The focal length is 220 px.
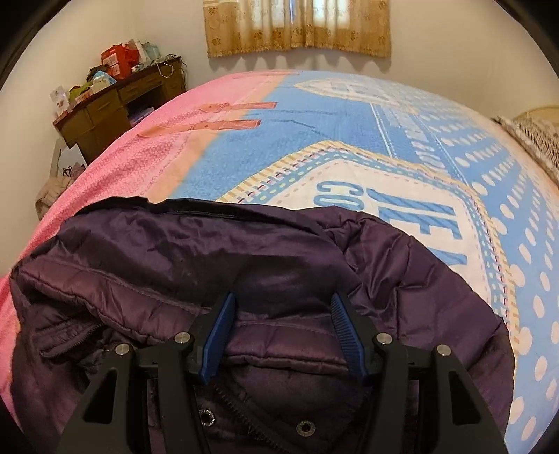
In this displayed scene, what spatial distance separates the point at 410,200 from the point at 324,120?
0.21 metres

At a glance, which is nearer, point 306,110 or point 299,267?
point 299,267

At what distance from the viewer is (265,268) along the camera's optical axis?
108mm

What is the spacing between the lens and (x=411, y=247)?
0.430ft

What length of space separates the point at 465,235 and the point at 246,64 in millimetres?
1894

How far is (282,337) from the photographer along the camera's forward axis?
0.10 meters

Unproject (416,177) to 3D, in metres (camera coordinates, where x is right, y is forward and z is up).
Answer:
(0.164, 0.216, 0.077)

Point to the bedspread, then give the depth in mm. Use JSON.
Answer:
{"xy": [349, 139], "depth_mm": 271}

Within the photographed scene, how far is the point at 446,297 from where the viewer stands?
0.11m

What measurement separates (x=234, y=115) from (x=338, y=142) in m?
0.21

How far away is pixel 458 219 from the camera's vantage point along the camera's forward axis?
0.17 m

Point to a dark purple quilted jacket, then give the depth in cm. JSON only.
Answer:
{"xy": [279, 251], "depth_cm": 10.9}

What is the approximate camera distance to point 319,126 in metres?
0.30

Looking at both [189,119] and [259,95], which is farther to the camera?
[259,95]

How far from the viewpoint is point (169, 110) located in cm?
44.6

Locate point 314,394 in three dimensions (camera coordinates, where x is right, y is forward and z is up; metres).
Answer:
(0.016, 0.081, -0.072)

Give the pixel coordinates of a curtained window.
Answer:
(297,27)

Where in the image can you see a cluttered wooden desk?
(115, 101)

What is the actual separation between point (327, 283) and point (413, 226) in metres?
0.12

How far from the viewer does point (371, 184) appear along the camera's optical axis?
0.678ft

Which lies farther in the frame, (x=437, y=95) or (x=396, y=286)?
(x=437, y=95)
